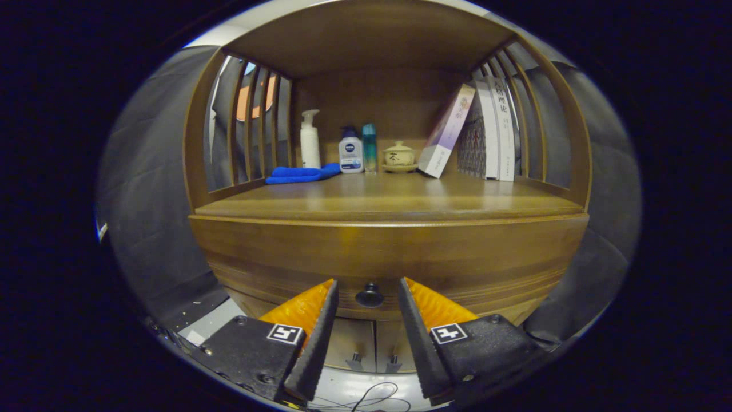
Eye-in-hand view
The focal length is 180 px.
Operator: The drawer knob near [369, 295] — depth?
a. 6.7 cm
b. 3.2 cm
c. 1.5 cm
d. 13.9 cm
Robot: d
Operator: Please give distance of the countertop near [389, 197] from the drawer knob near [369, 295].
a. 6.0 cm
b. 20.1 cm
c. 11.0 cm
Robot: c
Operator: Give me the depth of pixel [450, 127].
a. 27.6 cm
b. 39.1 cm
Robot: a
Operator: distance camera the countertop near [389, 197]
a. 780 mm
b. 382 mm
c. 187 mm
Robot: c
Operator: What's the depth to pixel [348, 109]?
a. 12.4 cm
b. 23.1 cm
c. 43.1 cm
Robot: c
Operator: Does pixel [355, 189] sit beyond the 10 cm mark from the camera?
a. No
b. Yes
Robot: b
